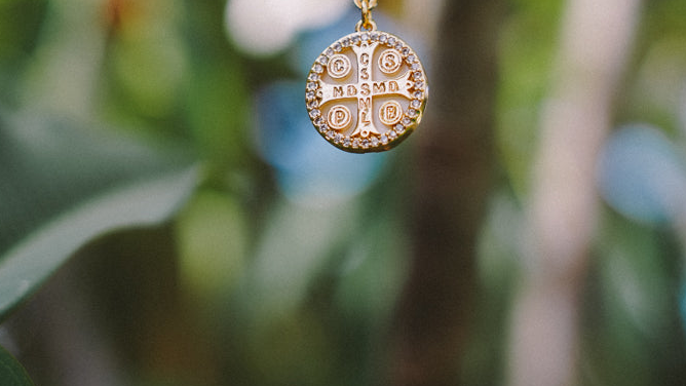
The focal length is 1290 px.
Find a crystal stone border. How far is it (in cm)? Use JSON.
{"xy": [388, 131], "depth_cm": 15.4}
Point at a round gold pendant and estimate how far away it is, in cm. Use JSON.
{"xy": [366, 91], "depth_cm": 15.6}
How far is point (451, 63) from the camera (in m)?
0.152
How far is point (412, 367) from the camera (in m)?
0.163
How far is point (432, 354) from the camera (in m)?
0.162
